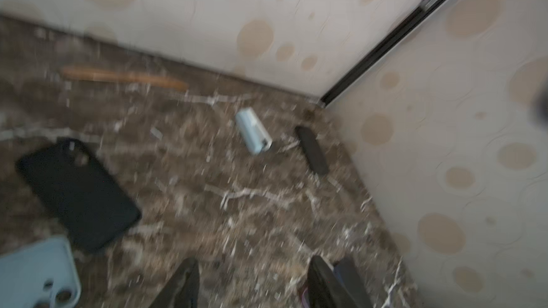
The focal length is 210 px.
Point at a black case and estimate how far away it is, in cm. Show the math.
Location: (77, 192)
Edges: (44, 145), (116, 239)
Size in the image = √((116 − 44)² + (239 − 145)²) = 118 px
True size ≈ 15.1 cm
Depth = focal length × true size ÷ size in the image = 210 × 15.1 ÷ 118 = 26.9 cm
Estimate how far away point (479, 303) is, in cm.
53.6
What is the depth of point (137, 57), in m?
0.441
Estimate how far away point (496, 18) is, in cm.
52.3
